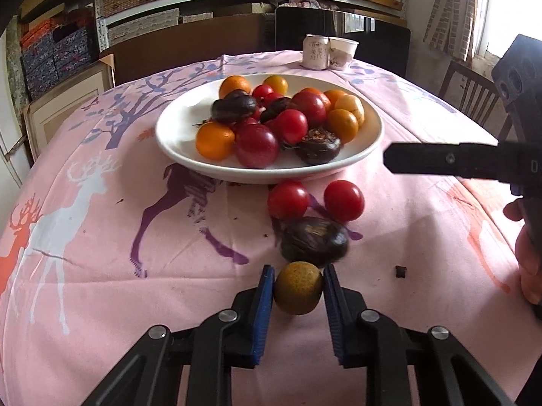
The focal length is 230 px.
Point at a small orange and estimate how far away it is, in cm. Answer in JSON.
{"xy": [235, 83], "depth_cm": 25.2}
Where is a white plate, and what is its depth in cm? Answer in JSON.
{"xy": [175, 127], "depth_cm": 22.6}
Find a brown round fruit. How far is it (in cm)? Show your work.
Position in the image: (297, 287)
Opposite edges: (298, 261), (298, 315)
Span in pixels = 315 - 261 = 54 px
Actual span ≈ 2.8 cm
Depth = focal length × actual span / span in pixels = 230 × 2.8 / 54 = 11.9 cm
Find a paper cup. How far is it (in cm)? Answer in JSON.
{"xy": [342, 48], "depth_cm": 45.4}
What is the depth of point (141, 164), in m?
0.21
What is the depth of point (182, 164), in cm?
16.6
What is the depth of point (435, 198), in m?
0.20
